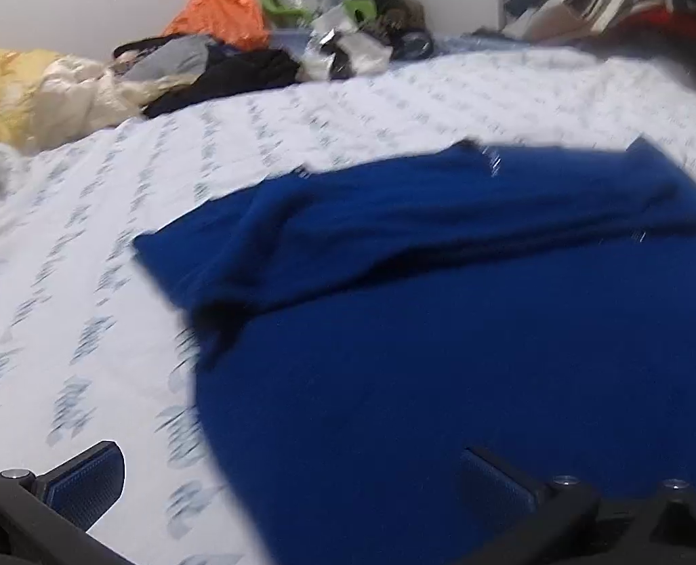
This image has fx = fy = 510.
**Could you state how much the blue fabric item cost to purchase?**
The photo cannot show its price.

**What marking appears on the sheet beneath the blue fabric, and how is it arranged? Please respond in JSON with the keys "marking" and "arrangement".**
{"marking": "small bluish-green printed motifs", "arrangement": "repeated in rows"}

**What's the camera depth reading for the script-printed white sheet @ (15, 309)?**
Approximately 313 mm.

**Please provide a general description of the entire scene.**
A blue fabric item, folded over along its far side, lies on a white printed sheet. Assorted cloth items and bags, including an orange one, are piled along the far edge. The dark jaws of a gripper are visible at the bottom of the view.

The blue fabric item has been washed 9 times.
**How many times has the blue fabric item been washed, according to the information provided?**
9 times.

**What's the z-distance of the point at (676, 95) from the camera?**
I'd say 738 mm.

**Give the depth of the point at (303, 6) relative to the camera.**
The depth is 2253 mm.

